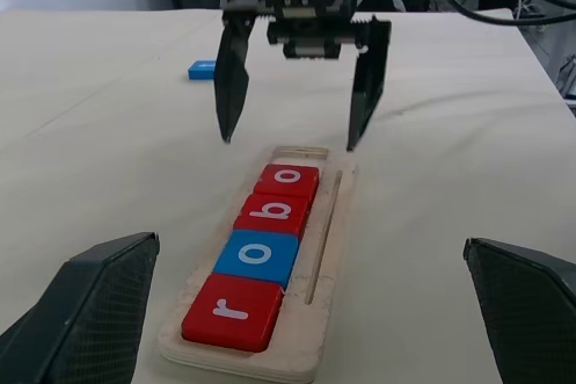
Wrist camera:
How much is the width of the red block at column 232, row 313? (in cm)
3.0 centimeters
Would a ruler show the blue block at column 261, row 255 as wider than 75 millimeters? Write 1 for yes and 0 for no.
0
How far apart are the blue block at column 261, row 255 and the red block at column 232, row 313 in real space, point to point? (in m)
0.033 meters
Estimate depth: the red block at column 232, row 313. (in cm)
16.1 centimeters
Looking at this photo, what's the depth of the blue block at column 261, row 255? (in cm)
18.7 centimeters
